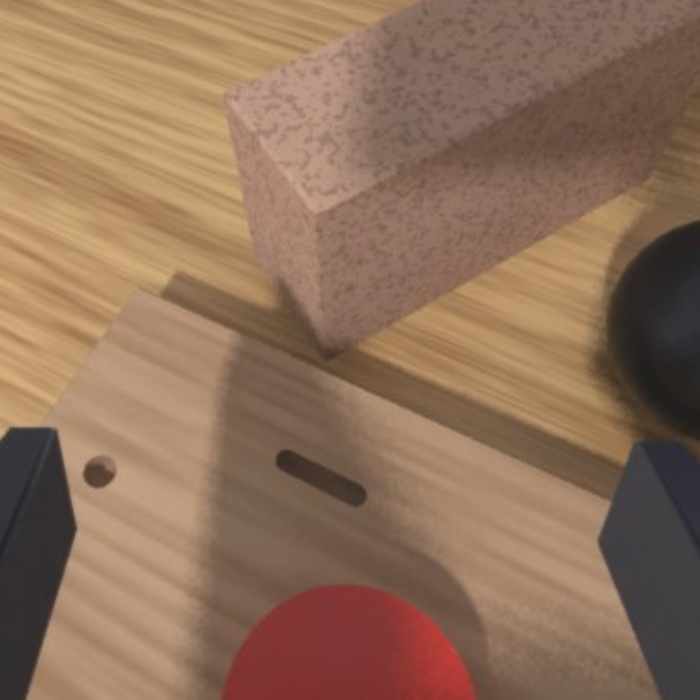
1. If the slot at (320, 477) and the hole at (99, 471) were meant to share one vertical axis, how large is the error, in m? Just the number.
0.04
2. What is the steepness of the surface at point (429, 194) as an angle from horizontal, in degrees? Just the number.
90
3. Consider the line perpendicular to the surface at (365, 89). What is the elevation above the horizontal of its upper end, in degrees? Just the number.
90
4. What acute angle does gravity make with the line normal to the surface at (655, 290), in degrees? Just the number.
54
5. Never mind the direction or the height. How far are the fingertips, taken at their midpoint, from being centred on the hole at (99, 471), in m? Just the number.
0.05
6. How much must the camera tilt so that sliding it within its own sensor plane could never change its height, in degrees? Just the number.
26
